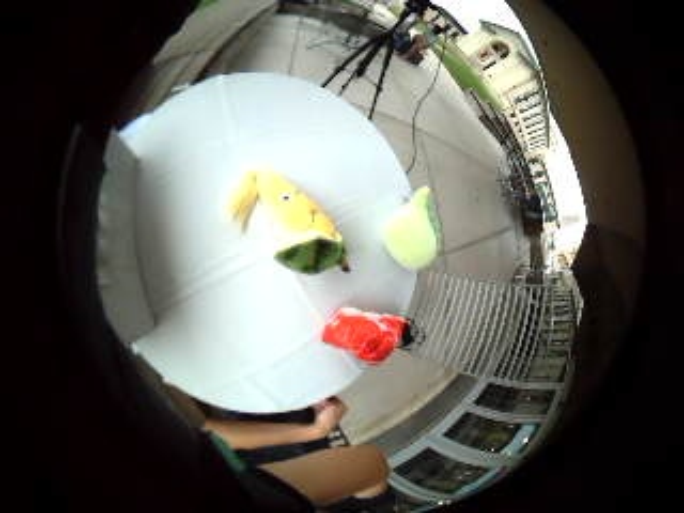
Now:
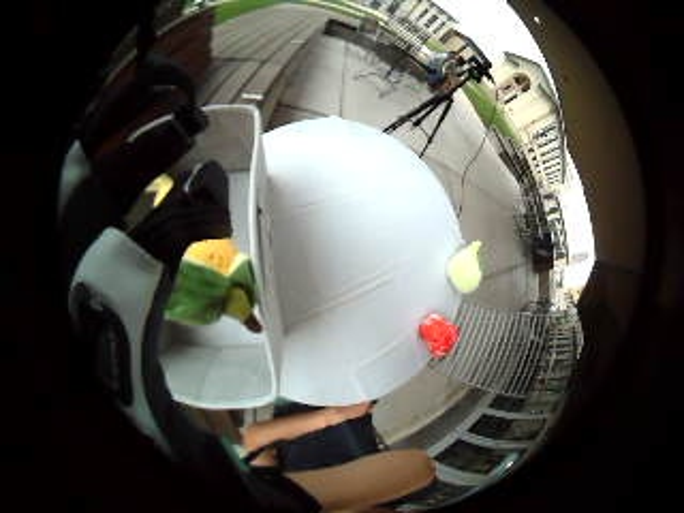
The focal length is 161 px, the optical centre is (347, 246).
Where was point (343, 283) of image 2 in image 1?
[209, 256]
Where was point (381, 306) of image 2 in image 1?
[270, 286]
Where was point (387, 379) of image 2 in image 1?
[308, 387]
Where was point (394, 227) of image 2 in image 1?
[288, 171]
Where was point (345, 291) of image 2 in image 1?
[213, 267]
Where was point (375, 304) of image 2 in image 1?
[258, 284]
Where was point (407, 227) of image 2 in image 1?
[311, 169]
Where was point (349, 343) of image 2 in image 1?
[231, 337]
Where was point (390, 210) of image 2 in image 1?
[282, 151]
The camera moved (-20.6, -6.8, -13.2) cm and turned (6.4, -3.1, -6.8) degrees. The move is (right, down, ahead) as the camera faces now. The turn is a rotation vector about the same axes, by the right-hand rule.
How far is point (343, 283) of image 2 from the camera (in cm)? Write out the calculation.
Same point in image 1: (209, 256)
Lens distortion: too large to triangulate
Estimated depth ≈ 35.5 cm
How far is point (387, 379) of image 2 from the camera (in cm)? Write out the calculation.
Same point in image 1: (308, 387)
Lens distortion: too large to triangulate
Estimated depth ≈ 34.9 cm
